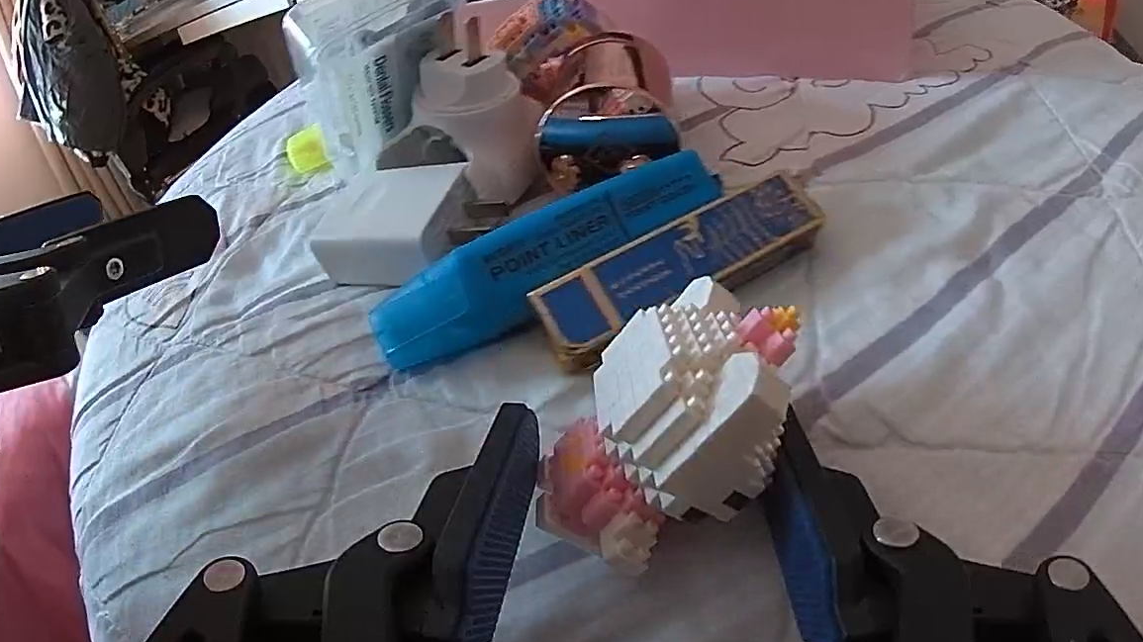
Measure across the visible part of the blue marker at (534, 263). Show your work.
Actual span ≈ 10.4 cm
Endpoints: (378, 342), (712, 175)
Span in pixels = sqrt((712 - 378)^2 + (342 - 175)^2) = 373 px
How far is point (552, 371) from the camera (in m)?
0.149
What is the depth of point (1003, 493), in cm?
10.3
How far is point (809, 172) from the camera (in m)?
0.196
